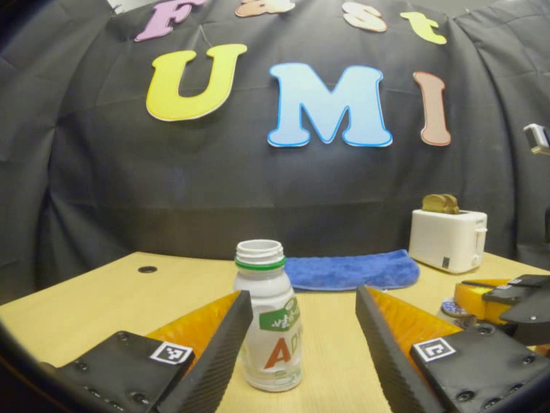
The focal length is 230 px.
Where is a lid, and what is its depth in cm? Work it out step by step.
Pixel: (259, 252)
Edge pixels: (235, 254), (283, 254)
Span in the image = 283 − 235 = 48 px
Real span ≈ 3.7 cm
Distance from the camera = focal length × real span ÷ span in the image = 230 × 3.7 ÷ 48 = 17.7 cm
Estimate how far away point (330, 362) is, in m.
0.226
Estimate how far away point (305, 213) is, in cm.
65.1
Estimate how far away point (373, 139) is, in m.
0.655
